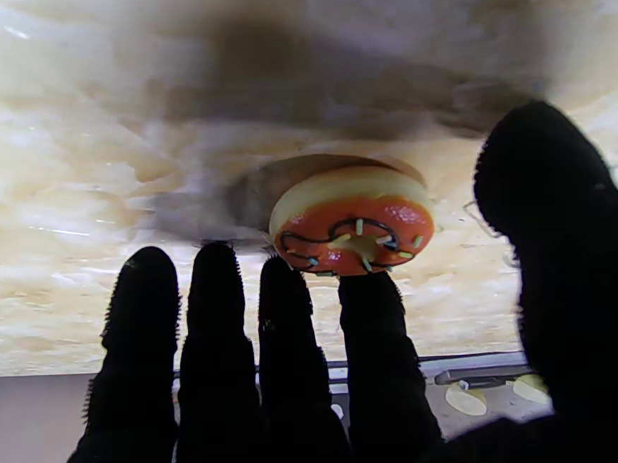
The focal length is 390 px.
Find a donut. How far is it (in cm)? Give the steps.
Location: (350, 218)
Edges: (270, 234), (429, 209)
Apparent span = √((429 − 270)² + (234 − 209)²) = 161 px
Physical span ≈ 4.7 cm
Distance from the camera = focal length × physical span / apparent span = 390 × 4.7 / 161 = 11.4 cm
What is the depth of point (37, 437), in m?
0.443
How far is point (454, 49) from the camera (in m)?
0.076
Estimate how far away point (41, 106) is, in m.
0.084
